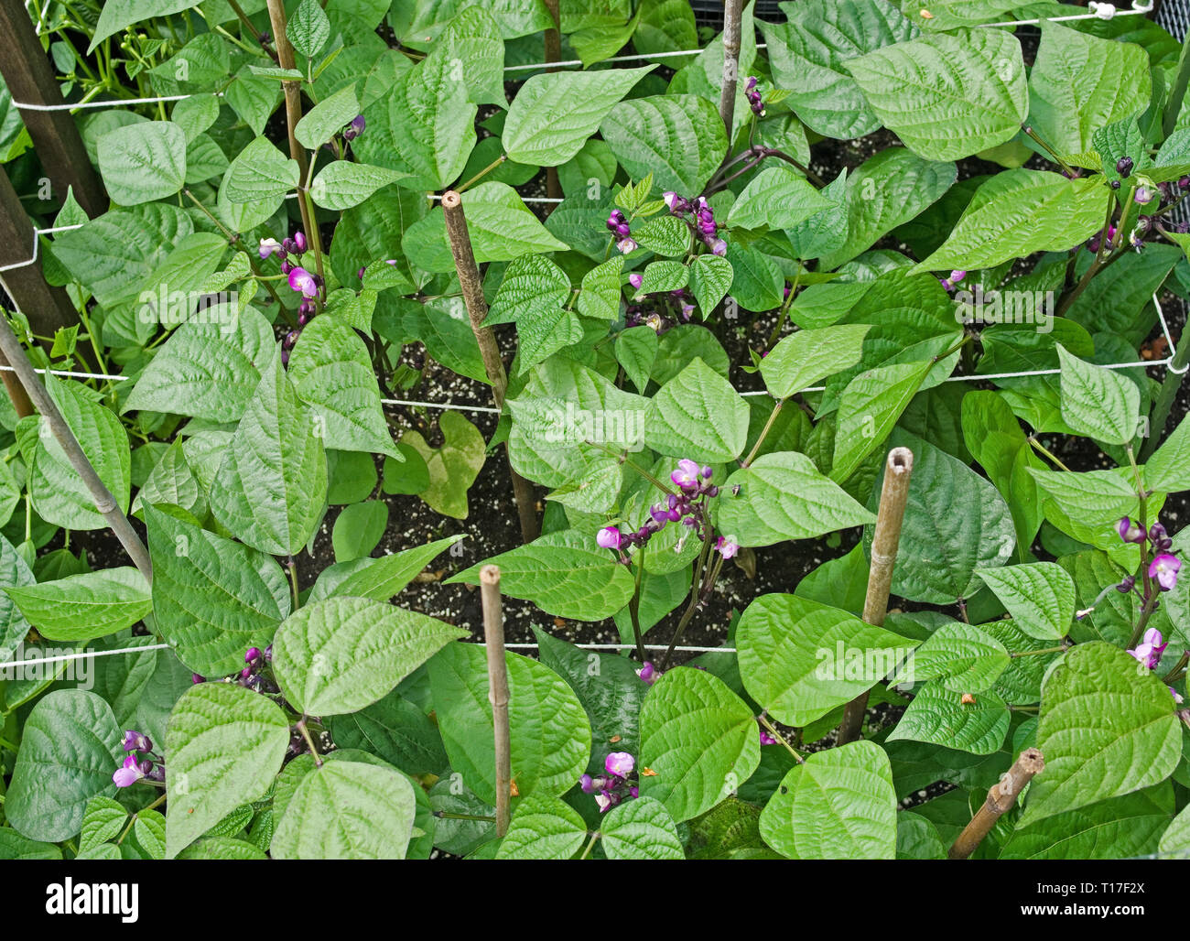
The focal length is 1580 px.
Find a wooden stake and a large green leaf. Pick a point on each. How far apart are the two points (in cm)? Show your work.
Wooden stake: at (486, 341), depth: about 99.3 cm
Large green leaf: at (273, 471), depth: about 89.7 cm
Gap across the image: about 14.0 cm
Depth gap = 99.3 - 89.7 = 9.6 cm
Straight-line distance = sqrt(gap across the image^2 + depth gap^2) = sqrt(14.0^2 + 9.6^2) = 17.0 cm
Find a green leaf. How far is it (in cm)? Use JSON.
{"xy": [1022, 219], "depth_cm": 97.8}
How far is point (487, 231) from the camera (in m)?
0.982
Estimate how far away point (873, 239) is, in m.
1.078
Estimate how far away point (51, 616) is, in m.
0.919
